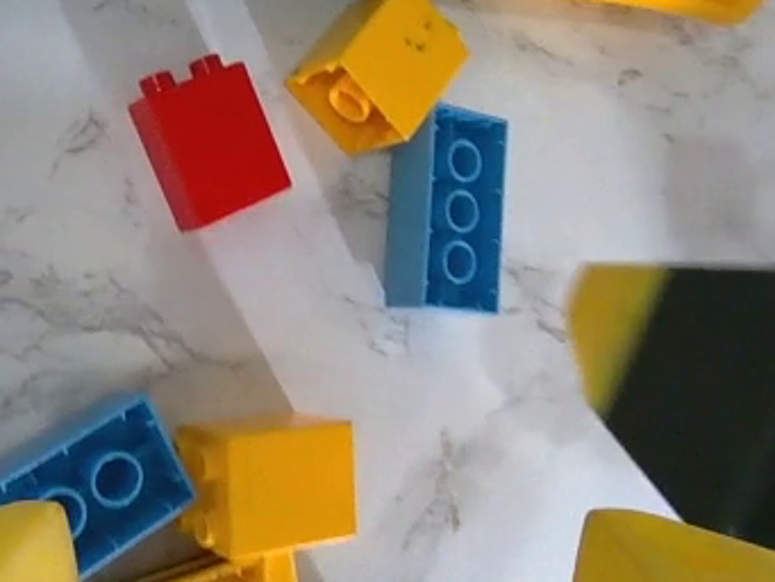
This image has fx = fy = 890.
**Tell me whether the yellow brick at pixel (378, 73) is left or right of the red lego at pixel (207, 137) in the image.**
Right

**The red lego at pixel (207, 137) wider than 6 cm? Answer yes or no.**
No

